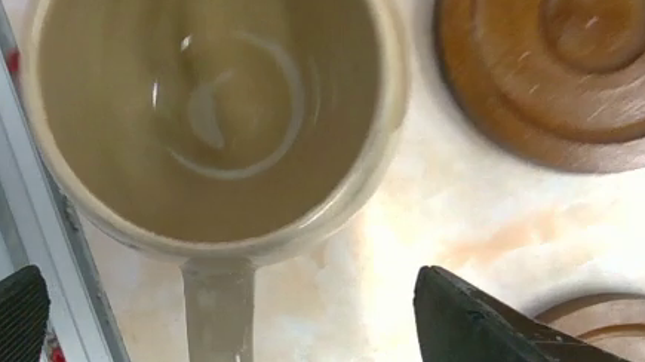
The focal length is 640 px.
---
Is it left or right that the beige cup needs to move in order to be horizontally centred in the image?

right

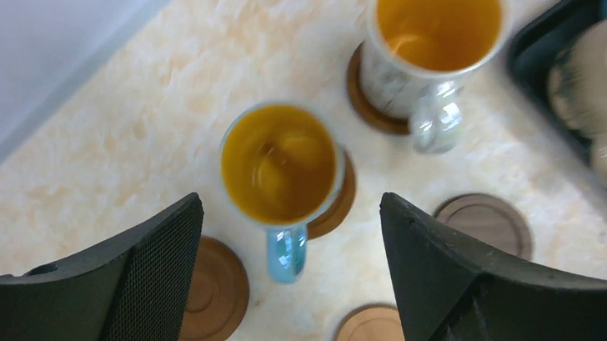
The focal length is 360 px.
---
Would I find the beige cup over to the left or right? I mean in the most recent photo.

right

